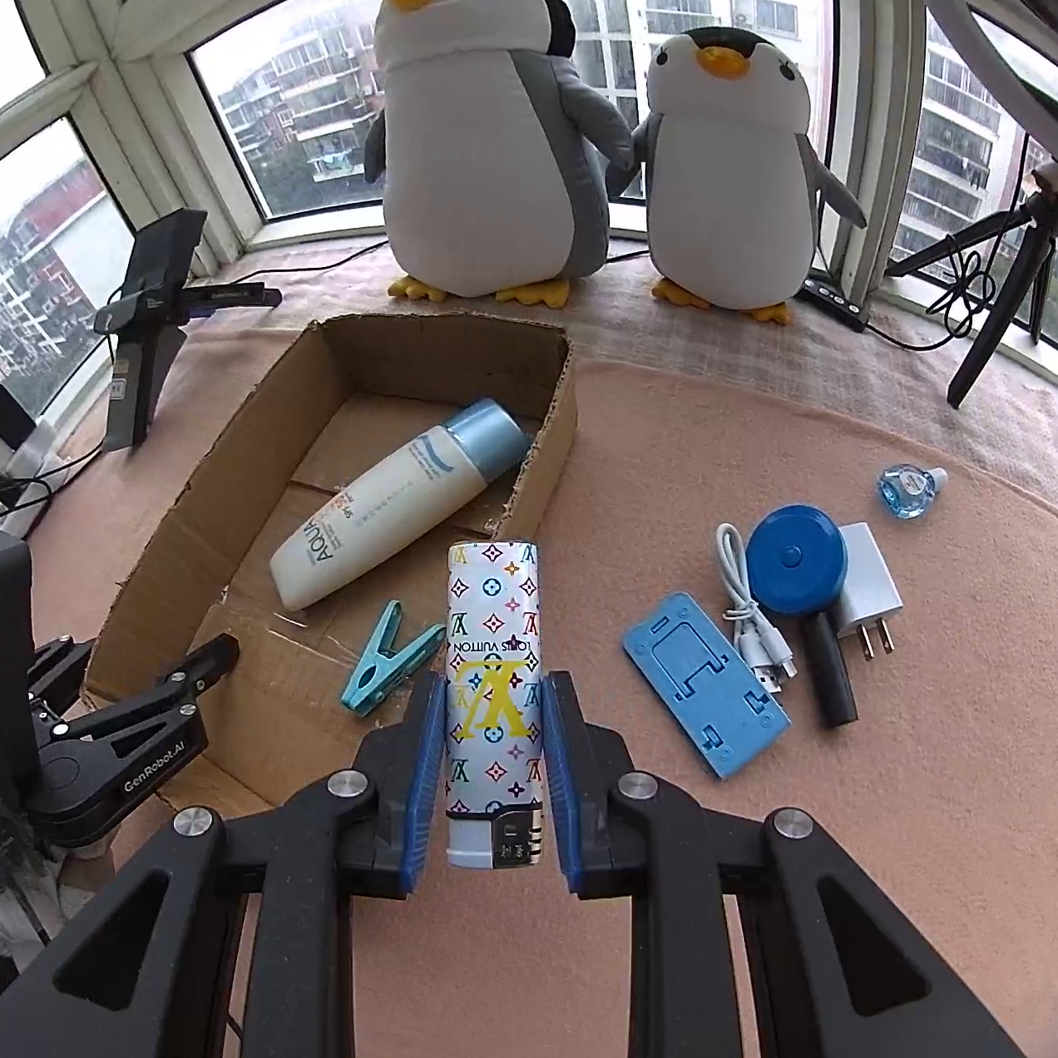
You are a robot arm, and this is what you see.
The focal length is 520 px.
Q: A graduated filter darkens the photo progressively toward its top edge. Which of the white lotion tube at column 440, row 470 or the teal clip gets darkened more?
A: the white lotion tube
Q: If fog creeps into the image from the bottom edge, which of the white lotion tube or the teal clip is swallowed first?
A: the teal clip
